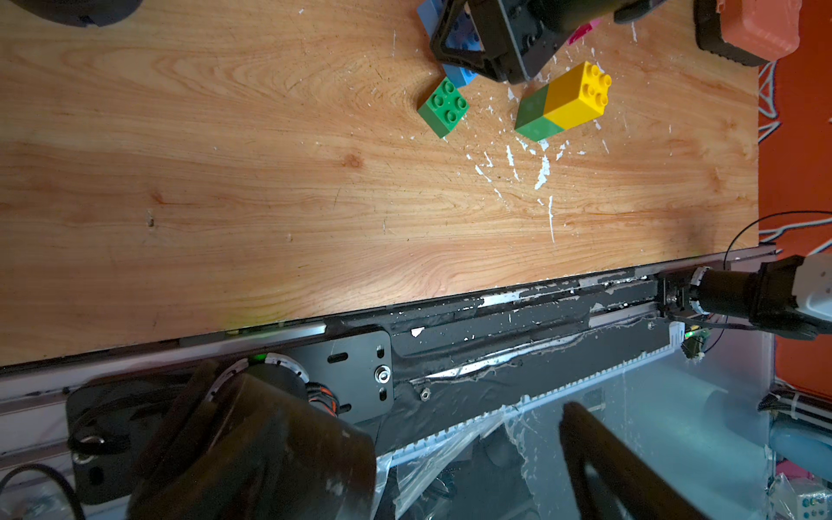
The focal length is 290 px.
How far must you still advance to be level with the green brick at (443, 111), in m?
0.211 m.
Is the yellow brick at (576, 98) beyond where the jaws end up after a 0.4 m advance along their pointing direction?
No.
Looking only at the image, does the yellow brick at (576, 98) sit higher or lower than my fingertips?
Higher.
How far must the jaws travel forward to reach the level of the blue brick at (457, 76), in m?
0.227 m.
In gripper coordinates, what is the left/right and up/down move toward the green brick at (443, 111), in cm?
2.0 cm to the right, 7.6 cm up.
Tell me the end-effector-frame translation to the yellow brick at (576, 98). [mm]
128 mm to the right, 85 mm up, 205 mm forward.
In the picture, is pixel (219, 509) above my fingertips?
No.
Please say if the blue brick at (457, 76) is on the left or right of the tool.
Right.
